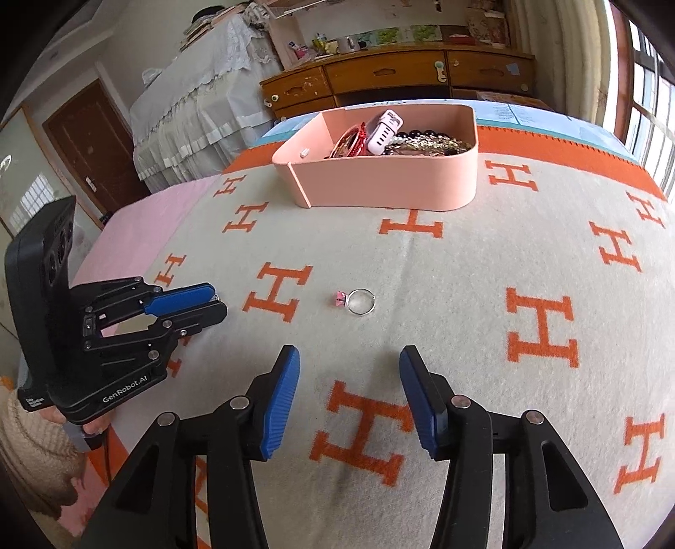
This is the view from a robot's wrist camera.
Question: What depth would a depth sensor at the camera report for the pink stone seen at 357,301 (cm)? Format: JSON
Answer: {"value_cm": 15.6}

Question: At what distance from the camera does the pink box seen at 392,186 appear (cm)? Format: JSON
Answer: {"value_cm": 17.6}

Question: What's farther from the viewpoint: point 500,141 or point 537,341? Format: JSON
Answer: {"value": "point 500,141"}

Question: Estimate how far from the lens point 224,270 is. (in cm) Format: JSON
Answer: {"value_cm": 21.2}

